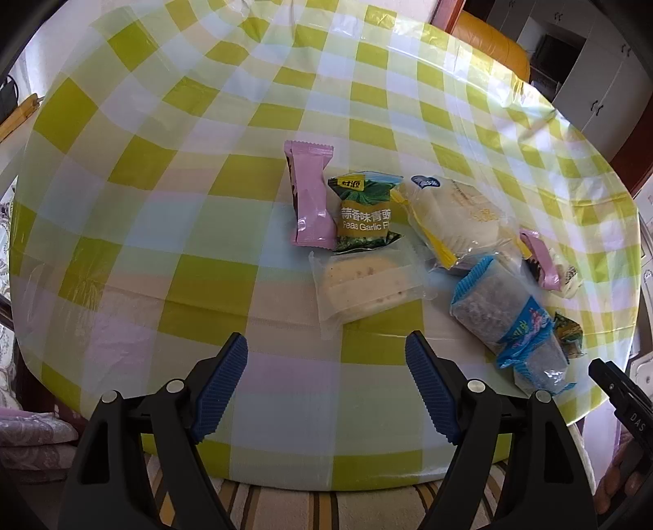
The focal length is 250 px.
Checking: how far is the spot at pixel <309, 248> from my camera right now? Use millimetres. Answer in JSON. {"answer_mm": 169}
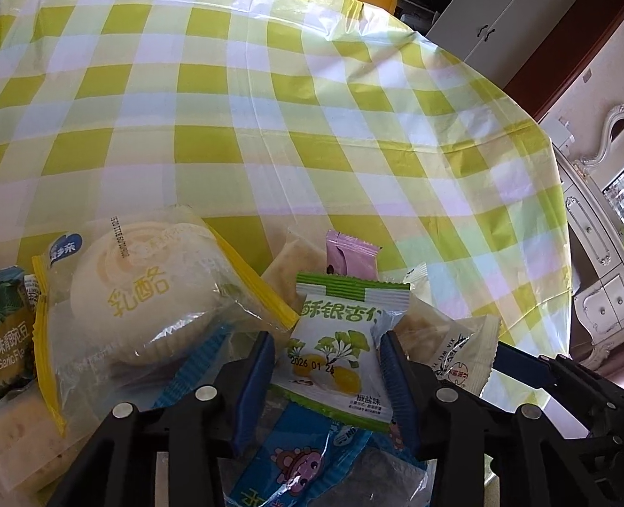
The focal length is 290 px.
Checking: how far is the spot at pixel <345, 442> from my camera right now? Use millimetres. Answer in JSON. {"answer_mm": 95}
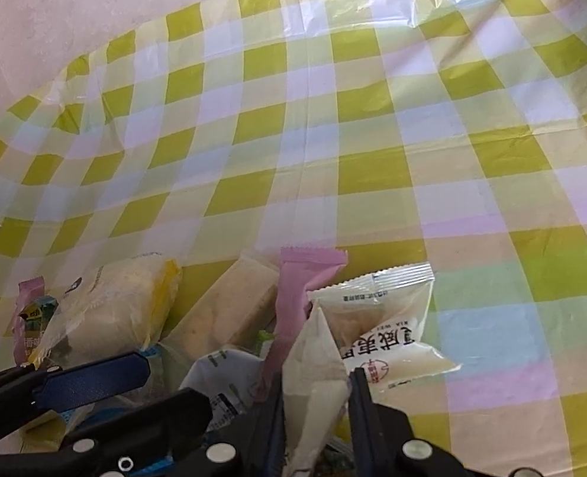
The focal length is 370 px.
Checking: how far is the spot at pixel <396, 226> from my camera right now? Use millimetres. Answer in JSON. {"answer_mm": 229}
